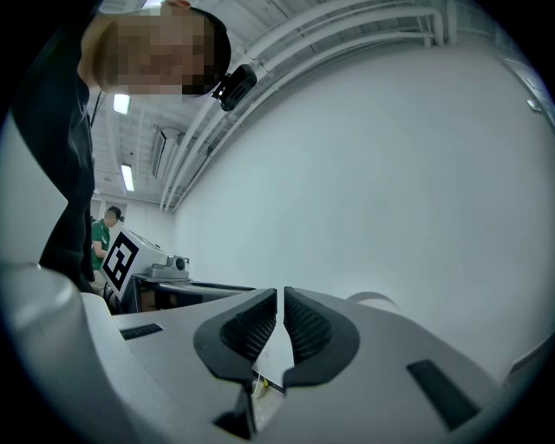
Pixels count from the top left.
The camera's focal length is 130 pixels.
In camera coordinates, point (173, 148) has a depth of 1610 mm.
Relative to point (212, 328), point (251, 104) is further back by 1080 mm.
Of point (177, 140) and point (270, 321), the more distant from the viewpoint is point (177, 140).
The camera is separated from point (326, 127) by 694 mm.
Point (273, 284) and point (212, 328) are 800 mm apart.
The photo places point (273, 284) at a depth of 771 mm.
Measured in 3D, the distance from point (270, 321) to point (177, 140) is 2461 mm.
